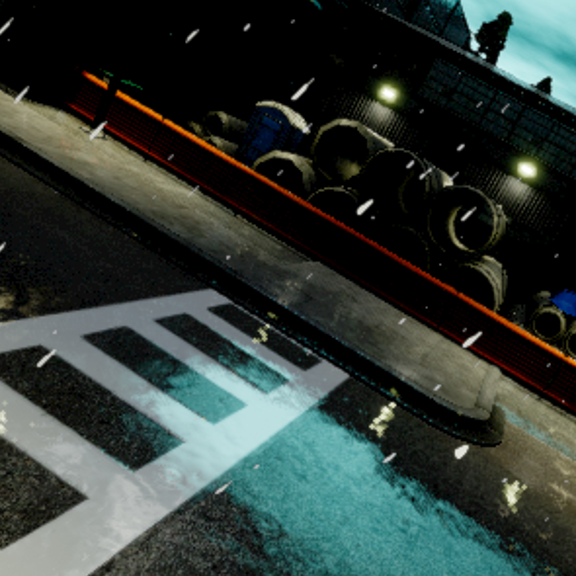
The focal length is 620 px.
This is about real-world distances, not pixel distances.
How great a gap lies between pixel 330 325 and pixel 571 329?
354 inches

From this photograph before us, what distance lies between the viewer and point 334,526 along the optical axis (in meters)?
6.24

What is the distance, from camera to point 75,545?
4.73 m

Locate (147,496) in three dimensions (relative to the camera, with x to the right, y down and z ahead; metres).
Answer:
(-1.14, 1.78, 5.52)

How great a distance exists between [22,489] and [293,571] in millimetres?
2236

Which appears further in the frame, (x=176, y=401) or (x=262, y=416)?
(x=262, y=416)

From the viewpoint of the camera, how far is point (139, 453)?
603 centimetres

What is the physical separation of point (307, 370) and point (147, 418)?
355 cm

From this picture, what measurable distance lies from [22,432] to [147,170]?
1207cm

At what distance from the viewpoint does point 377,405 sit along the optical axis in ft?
31.8

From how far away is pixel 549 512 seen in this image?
8834mm

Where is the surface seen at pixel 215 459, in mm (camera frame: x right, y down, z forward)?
(-675, 1736, 6446)

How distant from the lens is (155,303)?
9443mm

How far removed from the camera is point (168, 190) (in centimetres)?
1601

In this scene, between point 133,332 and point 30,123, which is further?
point 30,123

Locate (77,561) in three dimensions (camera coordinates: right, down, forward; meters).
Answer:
(-1.41, 1.91, 4.61)

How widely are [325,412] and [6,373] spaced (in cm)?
393

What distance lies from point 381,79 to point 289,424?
19172 millimetres

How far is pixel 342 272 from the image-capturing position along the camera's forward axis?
15818 millimetres

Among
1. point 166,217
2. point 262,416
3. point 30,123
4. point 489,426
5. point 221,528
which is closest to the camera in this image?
point 221,528

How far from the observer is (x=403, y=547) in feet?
21.0

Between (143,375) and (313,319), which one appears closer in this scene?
(143,375)

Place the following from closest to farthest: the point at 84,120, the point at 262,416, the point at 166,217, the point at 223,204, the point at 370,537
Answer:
the point at 370,537
the point at 262,416
the point at 166,217
the point at 223,204
the point at 84,120
